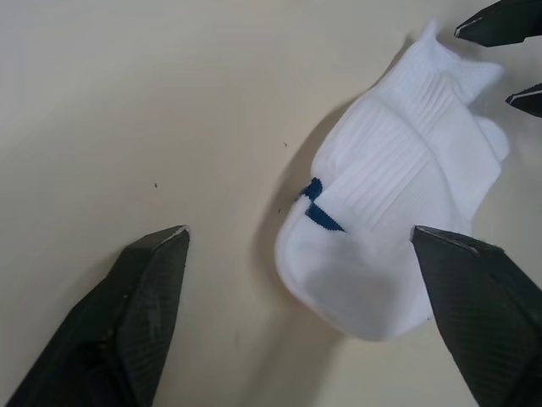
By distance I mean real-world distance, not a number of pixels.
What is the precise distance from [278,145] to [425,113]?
0.271 ft

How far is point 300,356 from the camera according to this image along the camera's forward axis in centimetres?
10.4

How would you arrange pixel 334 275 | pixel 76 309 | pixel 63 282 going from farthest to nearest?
pixel 334 275 > pixel 63 282 > pixel 76 309

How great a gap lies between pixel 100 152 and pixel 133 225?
0.025 m

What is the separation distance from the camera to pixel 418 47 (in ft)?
0.576

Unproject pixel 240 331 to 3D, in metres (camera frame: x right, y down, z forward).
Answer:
(-0.009, 0.038, 0.099)

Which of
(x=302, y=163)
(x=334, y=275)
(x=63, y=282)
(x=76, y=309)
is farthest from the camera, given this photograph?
(x=302, y=163)

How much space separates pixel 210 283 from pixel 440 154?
125mm

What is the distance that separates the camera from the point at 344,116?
0.414ft

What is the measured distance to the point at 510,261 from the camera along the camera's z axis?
71mm

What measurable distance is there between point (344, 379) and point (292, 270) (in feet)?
0.130

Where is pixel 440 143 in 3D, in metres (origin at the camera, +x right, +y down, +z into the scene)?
(0.082, -0.029, 0.162)

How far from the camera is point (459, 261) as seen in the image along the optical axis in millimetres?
76

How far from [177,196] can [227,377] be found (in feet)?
0.179

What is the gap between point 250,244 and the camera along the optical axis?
11.0 centimetres

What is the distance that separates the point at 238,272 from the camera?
0.344 ft

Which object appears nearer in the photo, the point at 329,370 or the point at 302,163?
the point at 329,370

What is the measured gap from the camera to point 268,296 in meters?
0.107

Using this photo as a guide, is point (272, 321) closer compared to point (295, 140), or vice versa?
point (272, 321)

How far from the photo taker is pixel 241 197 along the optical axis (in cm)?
11.5

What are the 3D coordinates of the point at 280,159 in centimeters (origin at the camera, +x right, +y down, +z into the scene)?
(0.4, -1.6, 12.9)

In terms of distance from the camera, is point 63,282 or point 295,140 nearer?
point 63,282
